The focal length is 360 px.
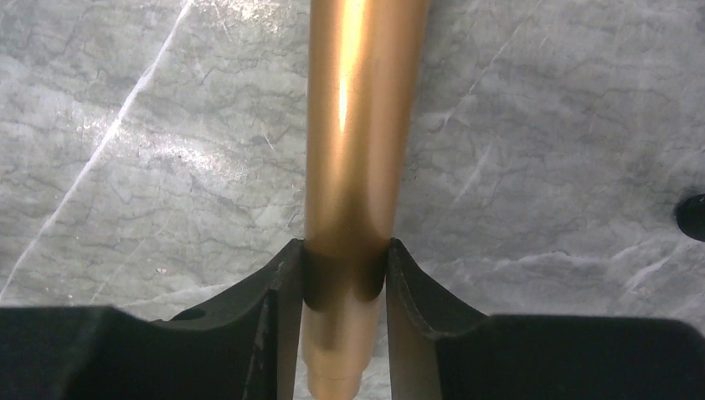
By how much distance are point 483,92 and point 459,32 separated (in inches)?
0.92

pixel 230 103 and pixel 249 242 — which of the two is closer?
pixel 230 103

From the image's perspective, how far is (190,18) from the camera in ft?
0.421

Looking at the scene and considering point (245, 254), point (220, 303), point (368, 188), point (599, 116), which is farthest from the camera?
point (245, 254)

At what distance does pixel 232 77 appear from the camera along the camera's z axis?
0.443 feet

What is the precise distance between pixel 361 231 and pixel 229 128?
6.6 centimetres

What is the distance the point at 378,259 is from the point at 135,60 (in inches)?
4.53

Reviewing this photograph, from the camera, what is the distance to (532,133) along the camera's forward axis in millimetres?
140

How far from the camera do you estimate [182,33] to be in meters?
0.130

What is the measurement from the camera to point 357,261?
0.129 m

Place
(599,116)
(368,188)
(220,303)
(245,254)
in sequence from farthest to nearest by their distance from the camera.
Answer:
(245,254) > (599,116) > (368,188) > (220,303)

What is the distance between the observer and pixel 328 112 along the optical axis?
0.109 meters

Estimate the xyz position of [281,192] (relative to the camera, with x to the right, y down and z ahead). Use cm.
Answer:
(-2.9, -0.3, 15.1)

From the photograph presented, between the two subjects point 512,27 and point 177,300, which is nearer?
point 512,27

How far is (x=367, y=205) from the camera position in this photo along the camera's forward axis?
0.120 meters

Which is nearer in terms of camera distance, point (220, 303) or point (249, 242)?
point (220, 303)

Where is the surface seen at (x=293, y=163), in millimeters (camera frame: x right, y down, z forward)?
(-24, -14, 147)

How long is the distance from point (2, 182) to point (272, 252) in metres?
0.115

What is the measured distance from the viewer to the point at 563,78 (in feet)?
0.434

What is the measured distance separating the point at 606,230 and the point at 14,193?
252 millimetres

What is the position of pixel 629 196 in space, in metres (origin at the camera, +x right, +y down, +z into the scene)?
(0.116, -0.001, 0.148)

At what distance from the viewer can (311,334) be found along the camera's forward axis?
0.148 m

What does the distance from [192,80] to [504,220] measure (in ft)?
0.448
